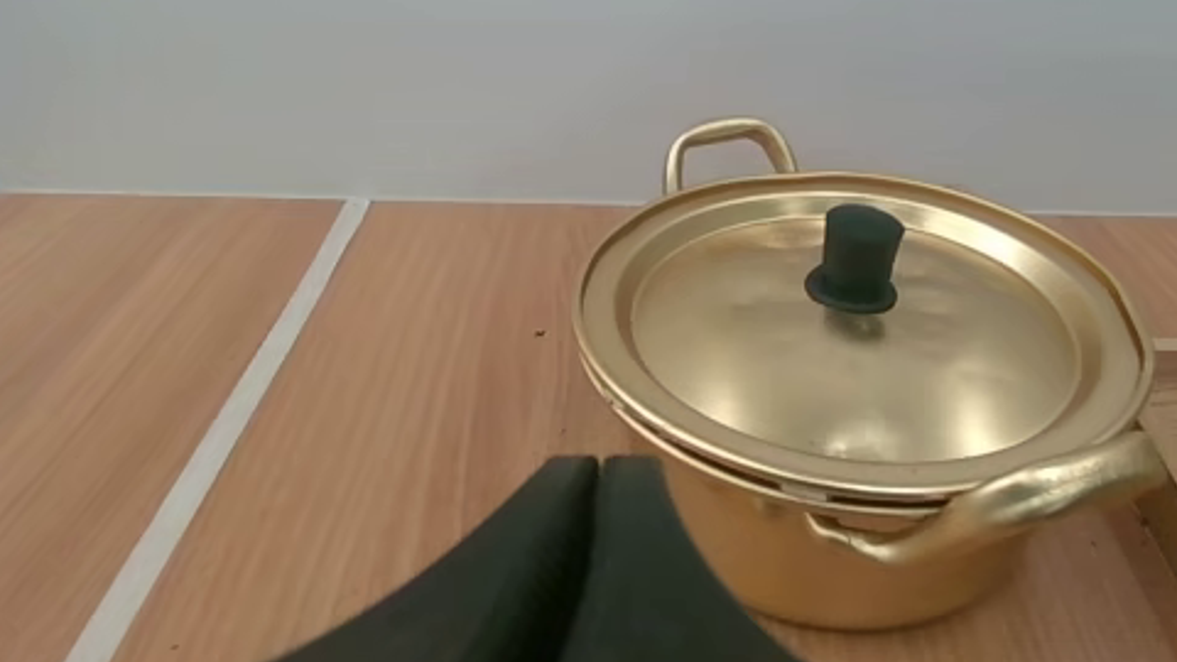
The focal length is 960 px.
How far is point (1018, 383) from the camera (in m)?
0.259
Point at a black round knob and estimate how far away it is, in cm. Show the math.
Location: (849, 280)
Edge pixels: (847, 309), (867, 208)
Apparent span = √((867 - 847)² + (309 - 208)²) = 103 px
True span ≈ 3.0 cm
Distance from the camera = focal length · true span / apparent span = 960 · 3.0 / 103 = 28.0 cm
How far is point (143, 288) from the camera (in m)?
0.415
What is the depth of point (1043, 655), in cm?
26.7
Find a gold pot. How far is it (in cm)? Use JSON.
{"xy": [881, 373], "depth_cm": 25.8}
